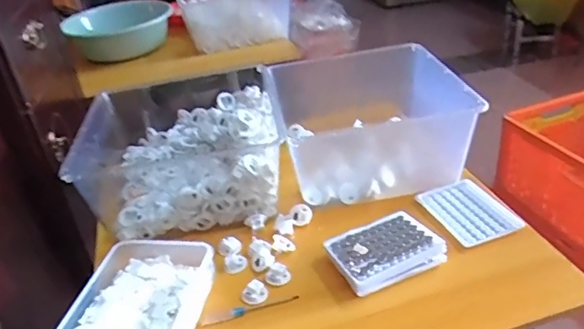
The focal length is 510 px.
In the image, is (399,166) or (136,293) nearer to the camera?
(136,293)

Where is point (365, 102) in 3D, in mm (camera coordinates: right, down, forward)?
(136, -116, 956)

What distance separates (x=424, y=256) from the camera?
64.0 cm

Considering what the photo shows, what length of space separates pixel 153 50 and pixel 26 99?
1.920 feet

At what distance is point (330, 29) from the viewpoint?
4.865 ft

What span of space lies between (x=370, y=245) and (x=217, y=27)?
0.724m

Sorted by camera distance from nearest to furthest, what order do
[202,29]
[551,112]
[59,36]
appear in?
1. [59,36]
2. [202,29]
3. [551,112]

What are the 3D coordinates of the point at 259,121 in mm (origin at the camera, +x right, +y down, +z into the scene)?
(-54, -72, 842)

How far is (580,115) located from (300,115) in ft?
2.748

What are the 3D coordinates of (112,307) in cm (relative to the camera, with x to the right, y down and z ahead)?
(-22.0, 17.6, 62.7)

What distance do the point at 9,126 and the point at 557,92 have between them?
1.719m

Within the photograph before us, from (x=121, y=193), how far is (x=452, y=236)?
523mm

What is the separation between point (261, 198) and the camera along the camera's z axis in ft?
2.444

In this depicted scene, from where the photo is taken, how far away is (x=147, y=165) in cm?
82.6

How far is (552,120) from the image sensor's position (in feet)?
4.467

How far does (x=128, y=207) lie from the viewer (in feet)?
2.527

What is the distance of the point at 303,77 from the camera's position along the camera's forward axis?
2.950ft

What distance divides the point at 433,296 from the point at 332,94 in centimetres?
43.3

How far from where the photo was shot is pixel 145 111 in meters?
1.489

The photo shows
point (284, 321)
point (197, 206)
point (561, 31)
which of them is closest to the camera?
point (284, 321)

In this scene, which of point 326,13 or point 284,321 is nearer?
point 284,321

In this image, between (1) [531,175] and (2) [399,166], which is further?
(1) [531,175]

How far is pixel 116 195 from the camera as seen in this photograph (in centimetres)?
85.3
